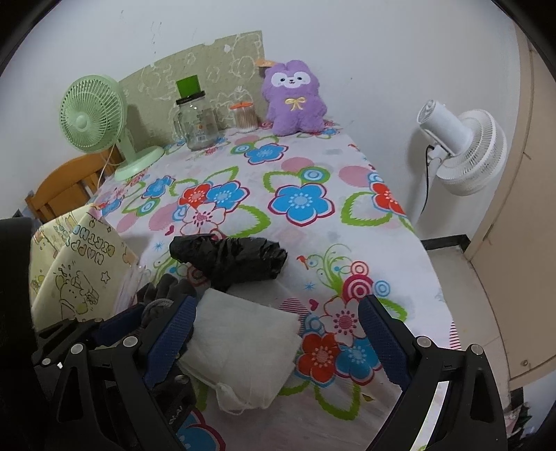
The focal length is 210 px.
Question: depth from camera for the spot at x=142, y=79
Give it in millimetres.
Answer: 415 millimeters

Question: Please report the distance between the lens and the spot at x=255, y=394. Give it in millimetres.
Answer: 104 millimeters

Question: Which is nearer to the camera, would you say: the spot at x=328, y=313 or the spot at x=424, y=373?
Answer: the spot at x=424, y=373

